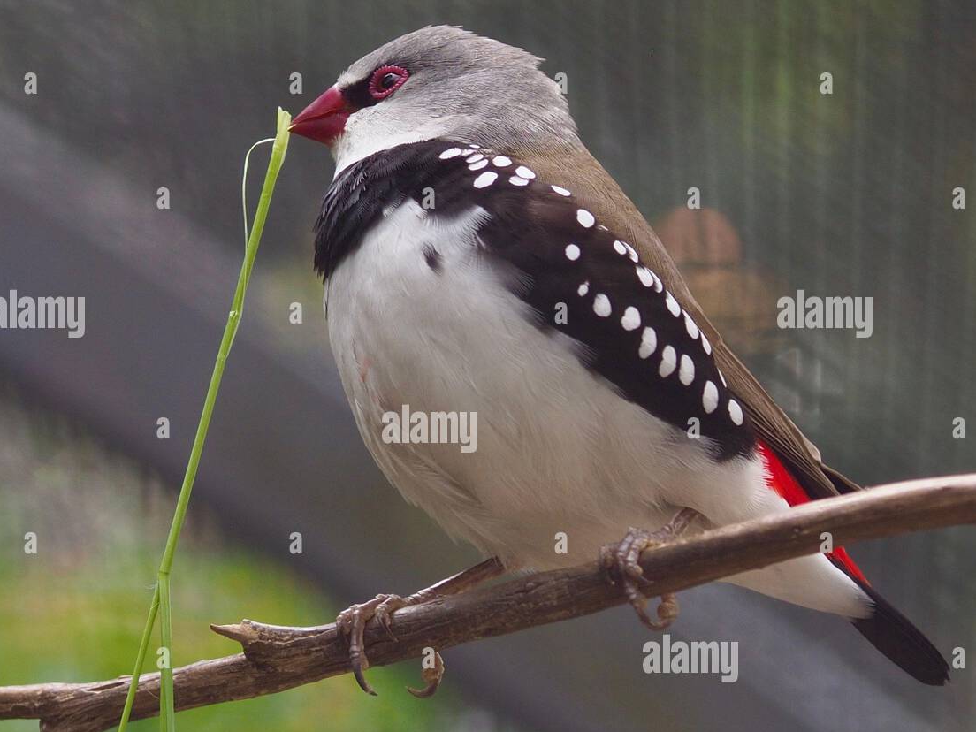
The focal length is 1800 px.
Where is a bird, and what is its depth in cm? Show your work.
Location: (543, 343)
Edges: (336, 85), (924, 683)
Apparent span = √((924 - 336)² + (683 - 85)²) = 839 px
Physical span ≈ 11.8 cm
Depth = focal length · physical span / apparent span = 1800 · 11.8 / 839 = 25.3 cm
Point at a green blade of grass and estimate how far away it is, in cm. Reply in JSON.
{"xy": [176, 528], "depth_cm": 19.2}
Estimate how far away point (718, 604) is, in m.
0.28
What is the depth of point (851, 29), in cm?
26.8
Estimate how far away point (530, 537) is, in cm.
26.9
